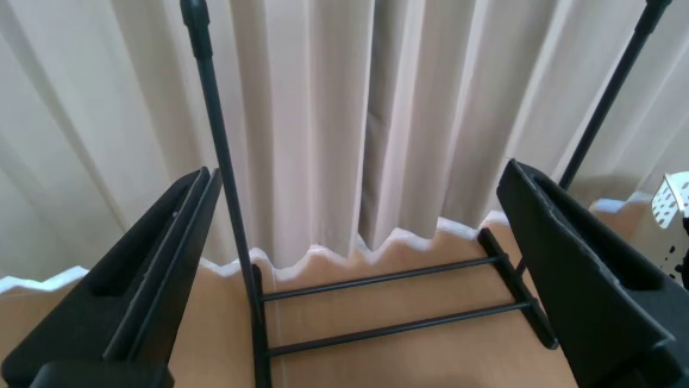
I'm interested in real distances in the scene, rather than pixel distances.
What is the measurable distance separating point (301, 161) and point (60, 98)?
530 mm

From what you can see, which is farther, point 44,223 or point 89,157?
point 44,223

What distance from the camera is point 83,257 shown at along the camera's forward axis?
109.9cm

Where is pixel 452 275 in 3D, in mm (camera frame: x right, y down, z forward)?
(335, 253, 1218)

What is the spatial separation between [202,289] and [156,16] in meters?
0.78

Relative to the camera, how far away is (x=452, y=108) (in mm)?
949

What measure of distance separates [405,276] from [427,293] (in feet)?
0.27

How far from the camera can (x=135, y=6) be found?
67.3cm

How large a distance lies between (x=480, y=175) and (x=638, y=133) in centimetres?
51.6

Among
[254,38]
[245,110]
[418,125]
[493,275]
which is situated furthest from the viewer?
[493,275]

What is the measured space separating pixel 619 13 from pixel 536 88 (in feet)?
0.76

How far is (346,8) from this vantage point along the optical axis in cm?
75.2

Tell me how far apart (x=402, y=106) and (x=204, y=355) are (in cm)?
81.5

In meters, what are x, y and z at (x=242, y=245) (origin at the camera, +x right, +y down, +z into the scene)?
(-0.218, 0.110, 0.816)

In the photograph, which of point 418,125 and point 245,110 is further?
point 418,125

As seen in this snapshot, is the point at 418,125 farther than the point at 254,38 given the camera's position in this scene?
Yes

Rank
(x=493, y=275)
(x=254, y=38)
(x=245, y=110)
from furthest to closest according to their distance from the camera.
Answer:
(x=493, y=275) > (x=245, y=110) > (x=254, y=38)

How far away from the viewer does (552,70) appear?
1033 millimetres

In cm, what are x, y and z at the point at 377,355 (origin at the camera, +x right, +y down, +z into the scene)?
(8.6, 42.1, 101.5)

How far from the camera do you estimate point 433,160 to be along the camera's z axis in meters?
1.07

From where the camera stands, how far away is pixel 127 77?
2.476ft

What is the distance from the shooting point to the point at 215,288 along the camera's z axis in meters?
1.16

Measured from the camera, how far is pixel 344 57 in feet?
2.67
